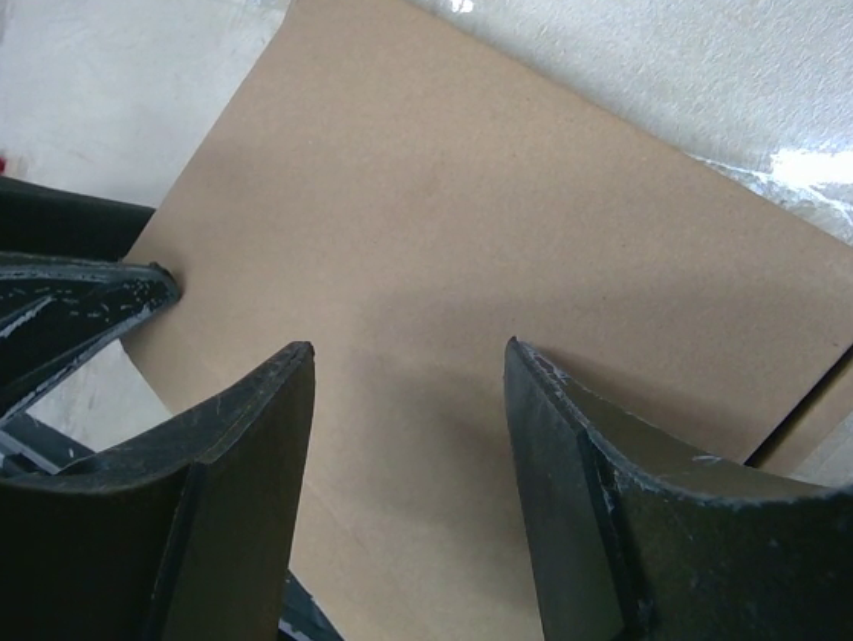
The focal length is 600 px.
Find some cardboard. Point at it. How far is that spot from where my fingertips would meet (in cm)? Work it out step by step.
Where the fingertips would meet: pixel (407, 355), depth: about 14.9 cm
Cardboard: pixel (398, 201), depth: about 17.4 cm
Forward = object depth - fingertip depth = 17.4 - 14.9 = 2.5 cm
Right of the fingertips: about -0.3 cm
Down from the fingertips: about -4.2 cm
Total distance = sqrt(forward^2 + right^2 + down^2) = sqrt(2.5^2 + (-0.3)^2 + (-4.2)^2) = 4.9 cm
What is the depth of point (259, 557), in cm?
9.7
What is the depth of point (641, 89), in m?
0.17
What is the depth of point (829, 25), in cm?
14.5
